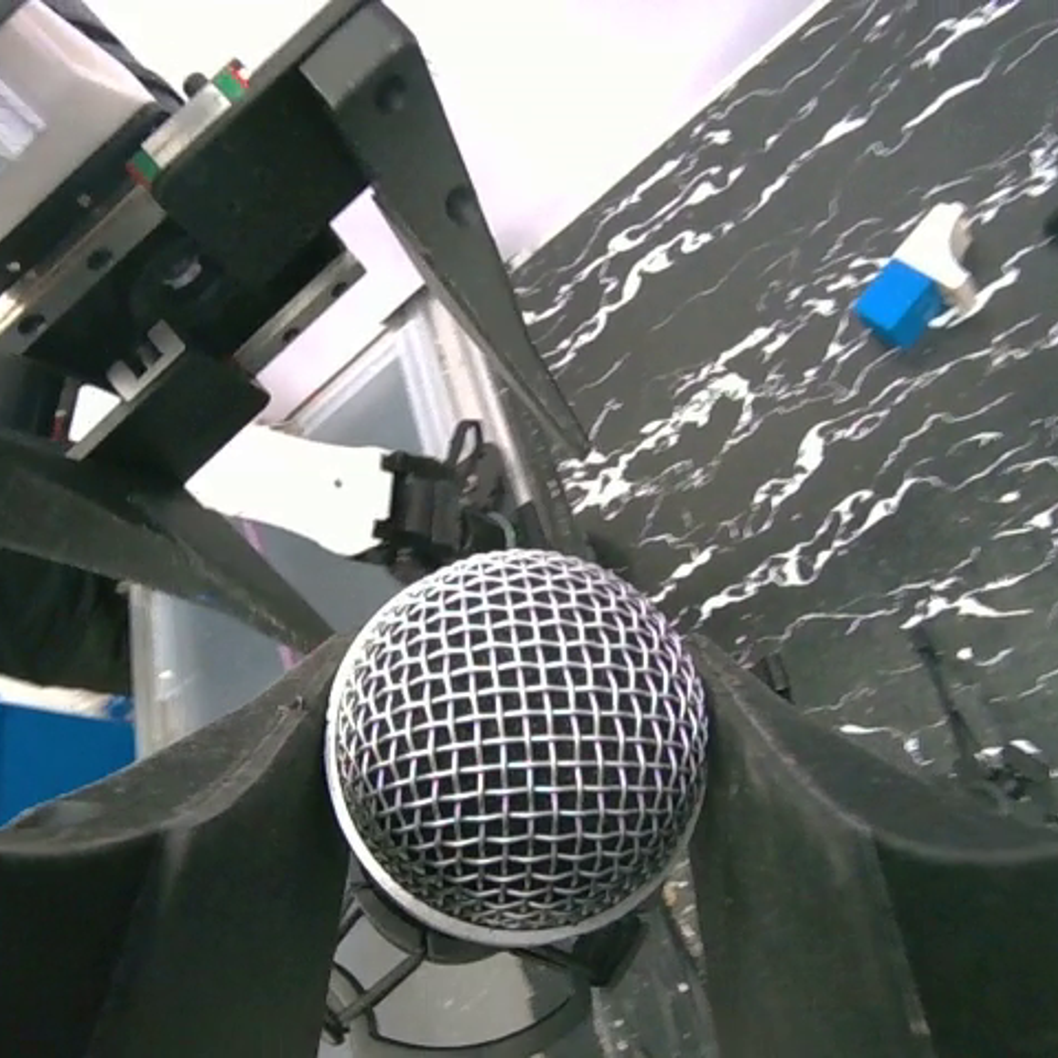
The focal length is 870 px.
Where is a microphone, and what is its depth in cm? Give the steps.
Location: (519, 717)
Edges: (517, 552), (517, 948)
Size in the image = 948 - 552 = 396 px
Actual size ≈ 5.1 cm
Depth = focal length * actual size / size in the image = 870 * 5.1 / 396 = 11.2 cm
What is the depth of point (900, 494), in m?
0.516
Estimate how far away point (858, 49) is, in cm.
61.6
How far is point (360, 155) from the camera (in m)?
0.179
